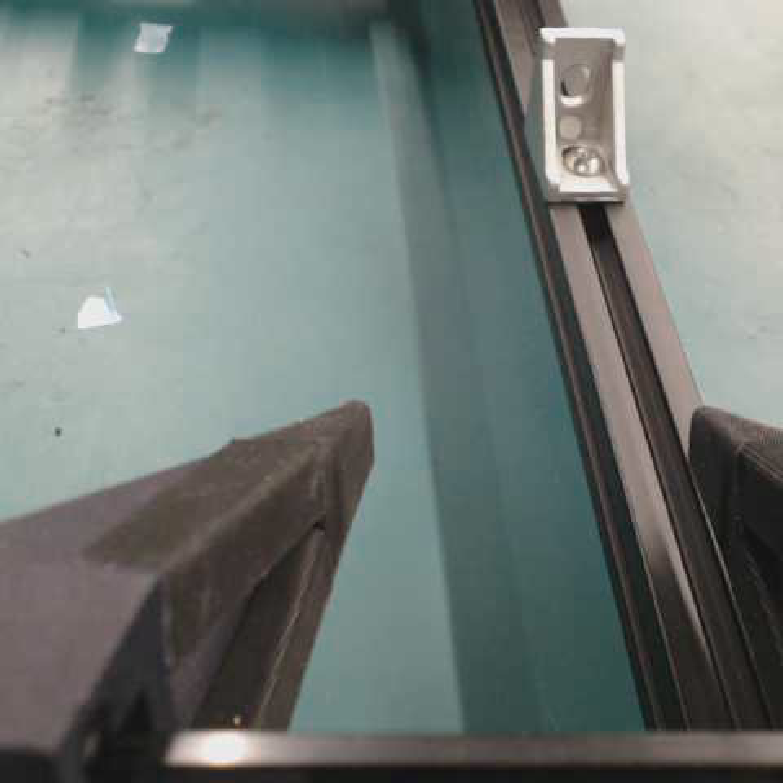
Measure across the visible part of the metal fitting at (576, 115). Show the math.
Real size ≈ 2.2 cm
Edges: (527, 115), (623, 115)
Size in pixels = 623 - 527 = 96 px
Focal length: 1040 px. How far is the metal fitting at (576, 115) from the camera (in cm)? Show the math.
Distance from the camera = focal length · real size / size in pixels = 1040 · 2.2 / 96 = 23.8 cm
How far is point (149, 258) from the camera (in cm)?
25.7
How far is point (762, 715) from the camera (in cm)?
15.4
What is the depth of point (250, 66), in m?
0.321
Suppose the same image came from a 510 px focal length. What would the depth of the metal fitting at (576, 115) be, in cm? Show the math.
Distance from the camera = focal length · real size / size in pixels = 510 · 2.2 / 96 = 11.7 cm
